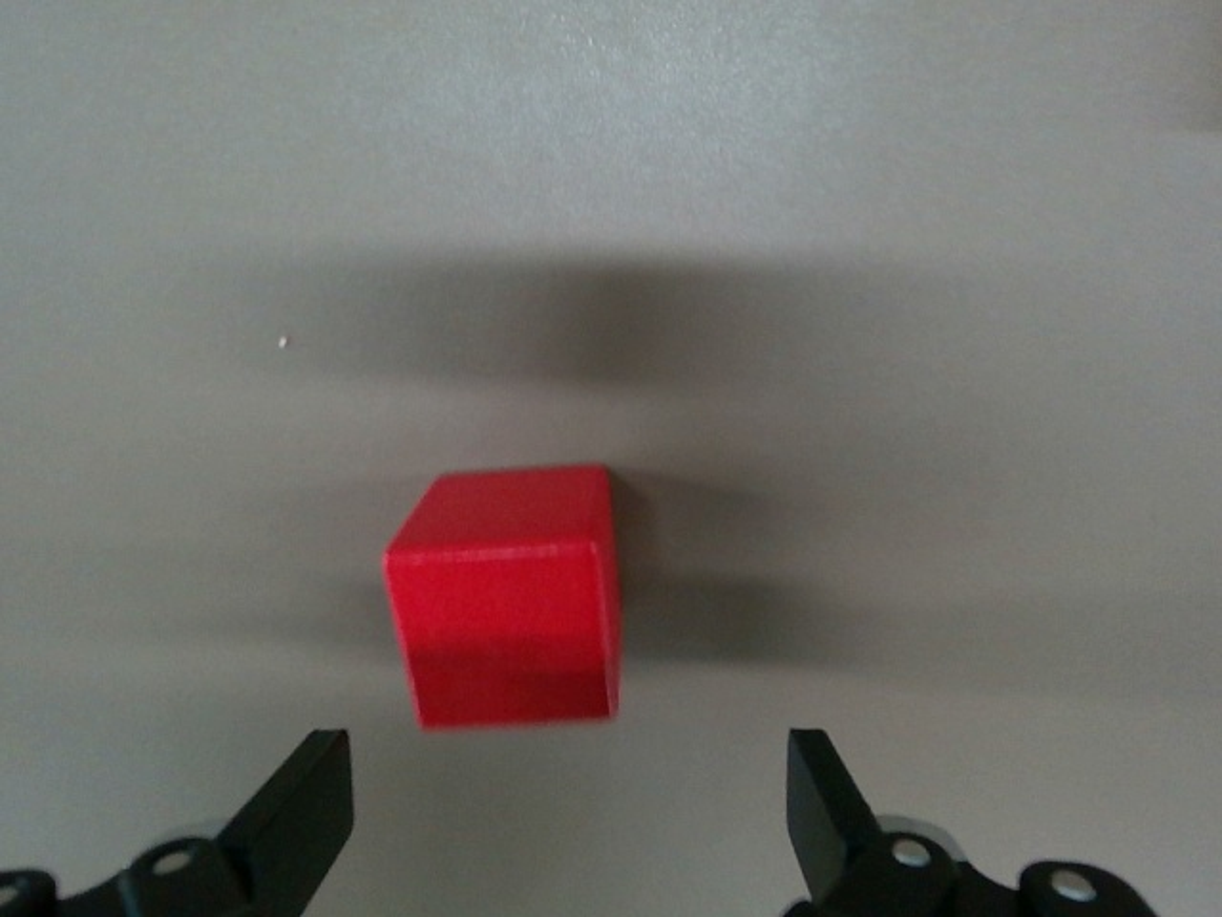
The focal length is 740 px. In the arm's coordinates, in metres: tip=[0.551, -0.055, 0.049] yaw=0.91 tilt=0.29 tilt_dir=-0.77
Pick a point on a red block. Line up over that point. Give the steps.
Red block: at (503, 587)
Spot straight below the gripper: (576, 701)
Gap right in the image ~ -0.015 m
Gap up in the image ~ 0.033 m
Image right, in the arm's axes = (cos(yaw), sin(yaw)) = (cos(0.91), sin(0.91)) = (0.614, 0.790)
Image up, in the arm's axes = (-sin(yaw), cos(yaw)) = (-0.790, 0.614)
Move = gap right * image right + gap up * image up = -0.015 * (0.614, 0.790) + 0.033 * (-0.790, 0.614) = (-0.035, 0.008) m
Target = tip + move = (0.551, -0.055) + (-0.035, 0.008) = (0.516, -0.047) m
Distance to move = sqrt((-0.035)**2 + 0.008**2) = 0.036 m
Lined up before moving (within 0.02 m)? 0.036 >= 0.02, so no
